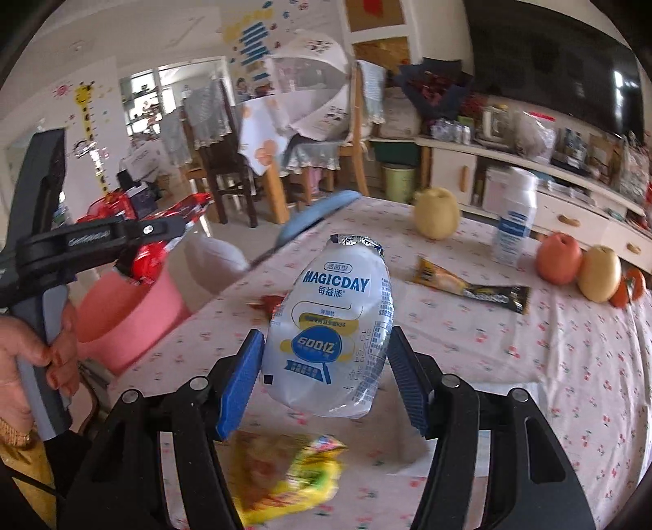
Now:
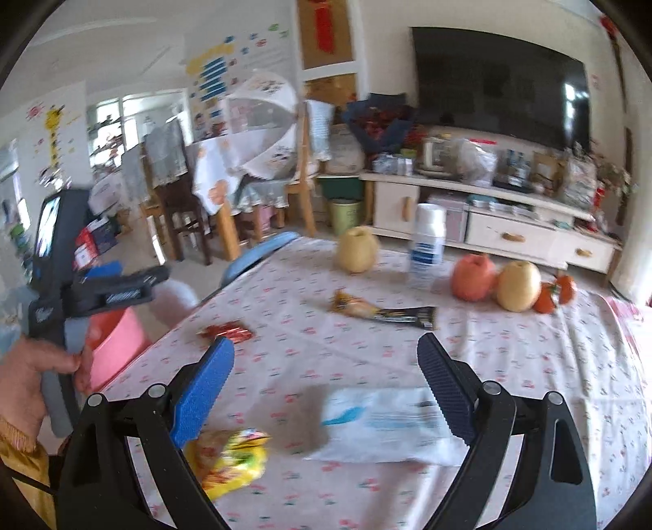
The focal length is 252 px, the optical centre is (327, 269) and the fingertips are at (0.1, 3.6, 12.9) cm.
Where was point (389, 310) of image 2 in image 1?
[477, 286]
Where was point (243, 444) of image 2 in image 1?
[311, 458]
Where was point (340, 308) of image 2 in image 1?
[424, 279]
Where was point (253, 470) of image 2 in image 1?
[322, 492]
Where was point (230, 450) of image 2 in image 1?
[295, 468]
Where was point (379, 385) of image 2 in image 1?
[473, 378]
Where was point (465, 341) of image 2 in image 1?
[555, 329]
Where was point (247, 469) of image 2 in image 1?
[315, 492]
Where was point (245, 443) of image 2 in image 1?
[315, 456]
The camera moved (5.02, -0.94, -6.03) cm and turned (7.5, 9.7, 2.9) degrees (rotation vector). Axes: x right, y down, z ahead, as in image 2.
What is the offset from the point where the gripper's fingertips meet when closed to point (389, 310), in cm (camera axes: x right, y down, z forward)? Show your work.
Same point in image 1: (477, 286)
Lens distortion: too large to triangulate
Estimated depth: about 34.6 cm
Right of the camera: about 8.8 cm
Down from the camera: about 5.7 cm
Offset = (right, down, depth) - fingertips = (8.8, 5.7, 34.6) - (0.1, 3.6, 12.9) = (8.7, 2.1, 21.7) cm
Between the fingers? no
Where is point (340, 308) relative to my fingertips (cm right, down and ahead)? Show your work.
Same point in image 1: (424, 279)
Lens distortion: too large to triangulate
Estimated depth: about 36.3 cm
Right of the camera = (x - centre x) * depth / focal length = (340 - 327) * 36.3 / 252 = 1.9 cm
Down from the camera = (y - centre y) * depth / focal length = (308 - 269) * 36.3 / 252 = 5.6 cm
Offset = (right, down, depth) - fingertips = (1.9, 5.6, 36.3) - (0.1, 3.6, 12.9) = (1.8, 2.0, 23.4) cm
Between the fingers? no
